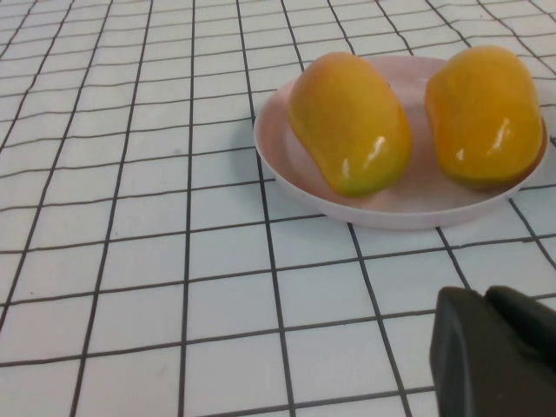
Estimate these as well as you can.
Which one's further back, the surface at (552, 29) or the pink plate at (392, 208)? The surface at (552, 29)
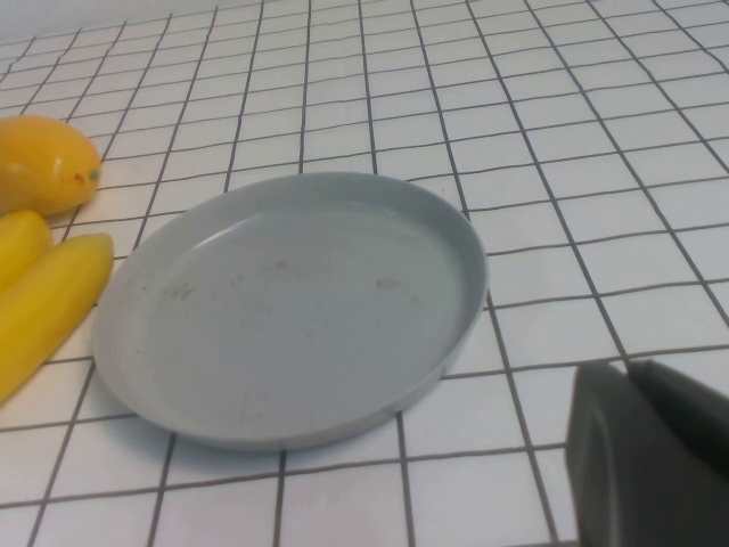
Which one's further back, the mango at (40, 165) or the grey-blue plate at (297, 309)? The mango
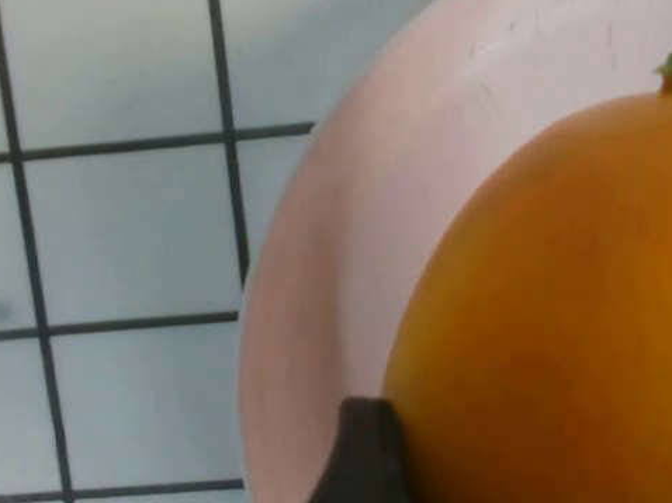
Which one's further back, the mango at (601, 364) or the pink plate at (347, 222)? The pink plate
